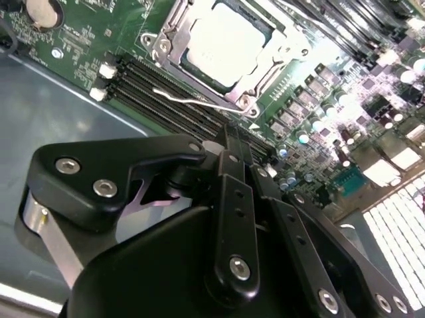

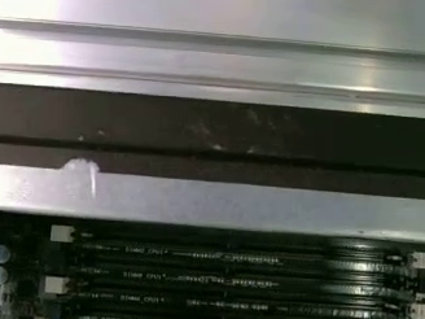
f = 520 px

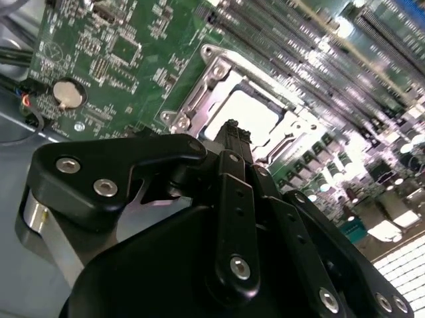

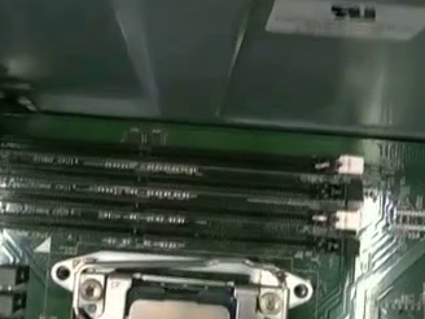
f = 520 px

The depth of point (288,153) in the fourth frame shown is 8.2 inches.
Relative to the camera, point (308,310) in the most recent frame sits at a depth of 8.0 inches.
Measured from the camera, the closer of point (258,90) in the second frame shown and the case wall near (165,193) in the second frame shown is the case wall near (165,193) in the second frame shown.
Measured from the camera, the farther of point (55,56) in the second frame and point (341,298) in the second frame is point (55,56) in the second frame.
